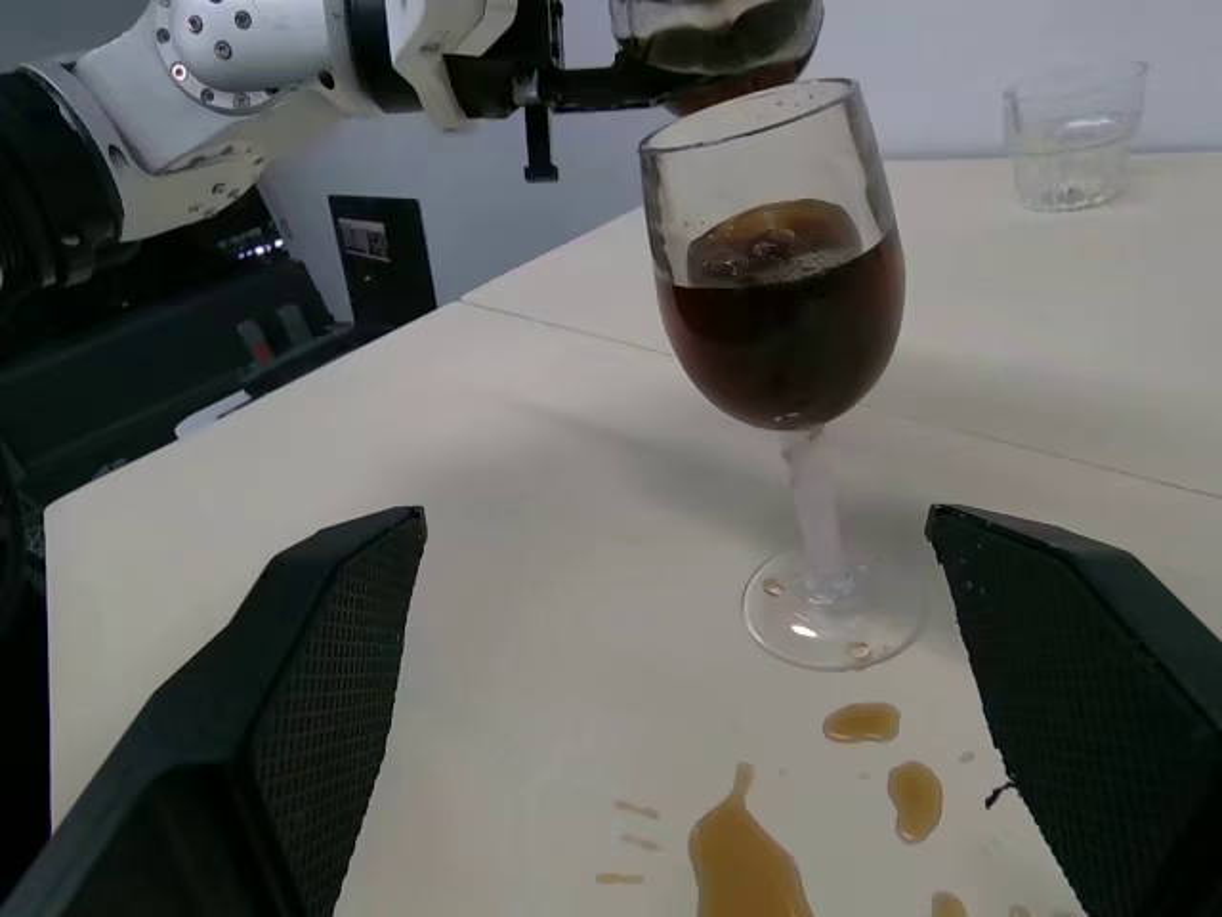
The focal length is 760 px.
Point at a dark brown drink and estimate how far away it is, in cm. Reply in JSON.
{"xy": [783, 329], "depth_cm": 19.4}
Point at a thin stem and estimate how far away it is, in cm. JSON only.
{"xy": [812, 482], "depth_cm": 24.0}
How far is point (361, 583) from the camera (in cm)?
8.0
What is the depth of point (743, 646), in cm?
27.5
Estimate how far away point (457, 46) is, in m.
0.22
